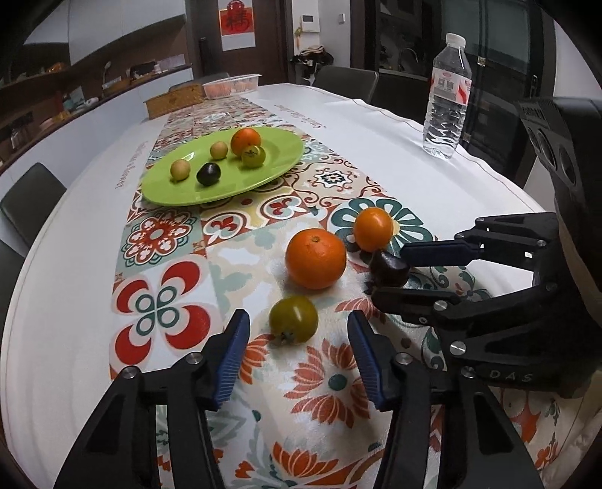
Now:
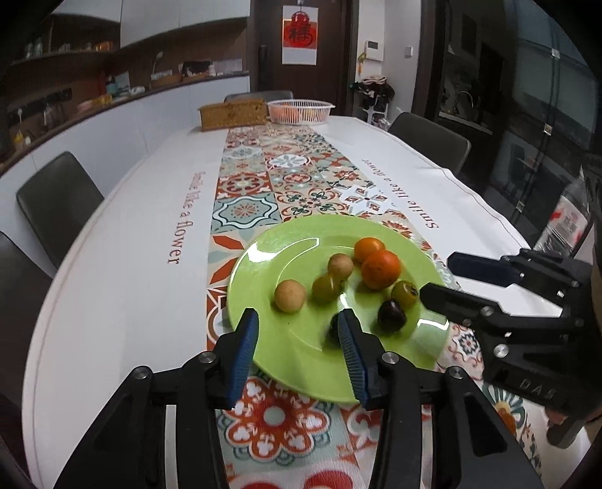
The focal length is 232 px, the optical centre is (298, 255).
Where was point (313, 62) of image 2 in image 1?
[252, 44]
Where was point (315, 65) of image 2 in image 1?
[255, 46]
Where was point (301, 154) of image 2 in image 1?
[223, 112]
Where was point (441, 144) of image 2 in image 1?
[354, 82]
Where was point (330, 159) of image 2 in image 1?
[245, 110]
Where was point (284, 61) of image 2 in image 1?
[225, 48]
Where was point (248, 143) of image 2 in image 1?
[184, 116]
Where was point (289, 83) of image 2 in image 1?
[232, 68]
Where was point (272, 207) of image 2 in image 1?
hidden
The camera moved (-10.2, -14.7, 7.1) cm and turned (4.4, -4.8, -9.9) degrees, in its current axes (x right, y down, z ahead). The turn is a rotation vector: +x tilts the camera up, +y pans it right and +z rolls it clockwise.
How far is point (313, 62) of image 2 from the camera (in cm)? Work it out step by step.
Same point in image 1: (252, 44)
Lens distortion: too large to triangulate
Estimated depth: about 160.4 cm
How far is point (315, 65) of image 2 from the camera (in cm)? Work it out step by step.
Same point in image 1: (255, 46)
Lens distortion: too large to triangulate
Estimated depth: about 162.7 cm
